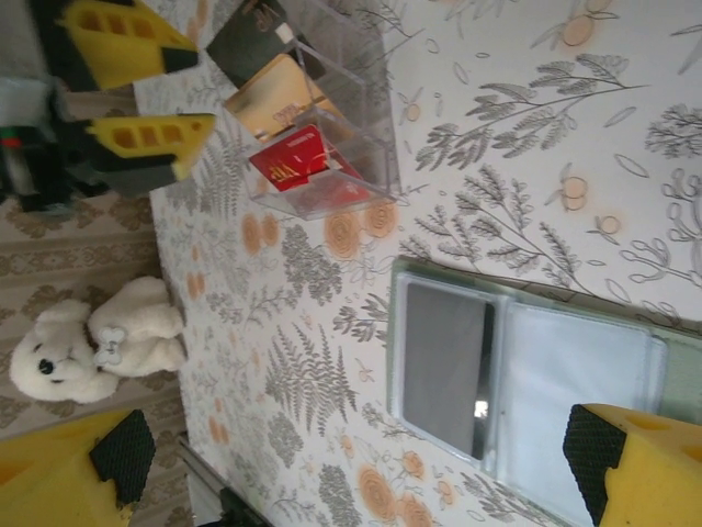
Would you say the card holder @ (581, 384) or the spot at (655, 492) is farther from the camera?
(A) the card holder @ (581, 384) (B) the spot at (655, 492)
A
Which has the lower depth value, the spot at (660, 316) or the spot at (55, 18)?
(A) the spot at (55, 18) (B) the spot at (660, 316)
B
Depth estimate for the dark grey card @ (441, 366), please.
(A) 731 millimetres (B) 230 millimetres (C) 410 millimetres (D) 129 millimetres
B
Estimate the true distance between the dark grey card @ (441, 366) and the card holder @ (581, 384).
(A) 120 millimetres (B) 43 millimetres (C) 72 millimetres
C
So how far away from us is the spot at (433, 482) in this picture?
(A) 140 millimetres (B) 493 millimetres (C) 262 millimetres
C
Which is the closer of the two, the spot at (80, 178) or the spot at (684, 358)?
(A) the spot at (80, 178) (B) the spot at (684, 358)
B
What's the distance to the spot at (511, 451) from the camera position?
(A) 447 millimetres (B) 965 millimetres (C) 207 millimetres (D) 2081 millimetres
C
